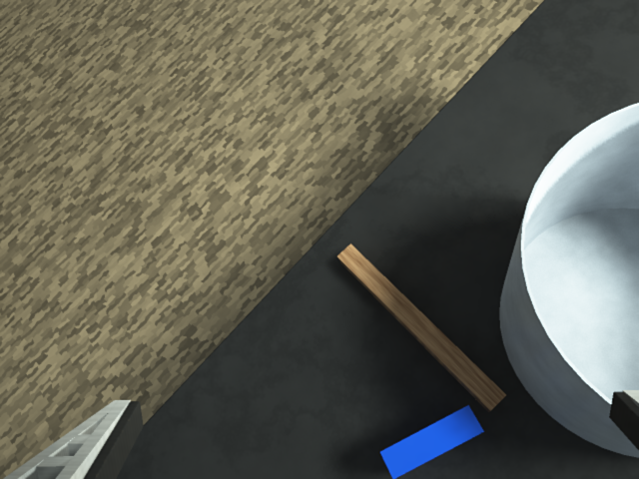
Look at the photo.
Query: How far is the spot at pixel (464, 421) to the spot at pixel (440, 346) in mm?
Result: 78
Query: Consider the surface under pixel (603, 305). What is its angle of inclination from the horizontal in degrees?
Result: 0
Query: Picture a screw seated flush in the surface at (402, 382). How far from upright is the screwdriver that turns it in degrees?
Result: 0
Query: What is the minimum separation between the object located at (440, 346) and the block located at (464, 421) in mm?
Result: 13
